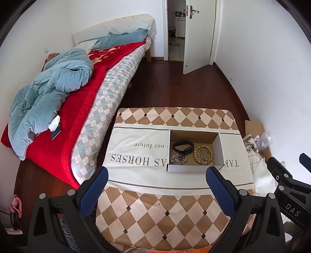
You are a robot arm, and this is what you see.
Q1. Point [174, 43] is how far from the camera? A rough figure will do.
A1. About 109 inches.

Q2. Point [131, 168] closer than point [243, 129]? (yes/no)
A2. Yes.

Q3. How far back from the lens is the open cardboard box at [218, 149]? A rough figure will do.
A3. About 14 inches.

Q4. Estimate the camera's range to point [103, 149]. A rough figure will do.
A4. About 21 inches.

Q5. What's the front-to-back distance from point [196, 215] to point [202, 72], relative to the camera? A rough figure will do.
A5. About 54 inches.

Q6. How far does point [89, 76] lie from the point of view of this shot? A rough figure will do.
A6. About 24 inches.

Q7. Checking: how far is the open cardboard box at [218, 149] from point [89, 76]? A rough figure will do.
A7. About 31 inches.

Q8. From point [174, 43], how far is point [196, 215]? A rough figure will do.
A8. About 150 inches.

